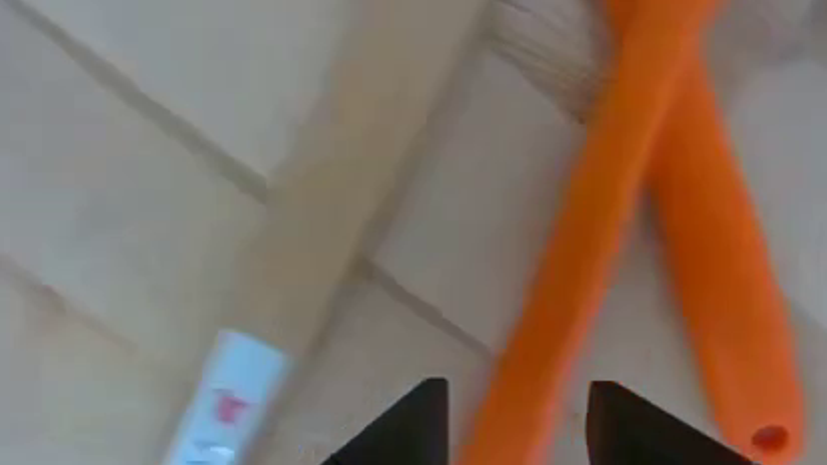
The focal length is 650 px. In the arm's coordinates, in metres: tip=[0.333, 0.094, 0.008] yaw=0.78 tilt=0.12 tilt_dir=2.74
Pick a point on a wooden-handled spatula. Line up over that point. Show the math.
Wooden-handled spatula: at (345, 171)
Where the gripper would land: (520, 370)
Offset right in the picture ~ -0.033 m
Offset up in the picture ~ 0.038 m
Picture right, in the arm's axes = (cos(yaw), sin(yaw)) = (cos(0.78), sin(0.78)) = (0.711, 0.703)
Picture up, in the arm's axes = (-sin(yaw), cos(yaw)) = (-0.703, 0.711)
Move = offset right * picture right + offset up * picture up = -0.033 * (0.711, 0.703) + 0.038 * (-0.703, 0.711) = (-0.050, 0.004) m
Target = tip + move = (0.333, 0.094) + (-0.050, 0.004) = (0.283, 0.098) m
Distance to move = sqrt((-0.050)**2 + 0.004**2) = 0.050 m
Already lined up (within 0.02 m)? 0.050 >= 0.02, so no
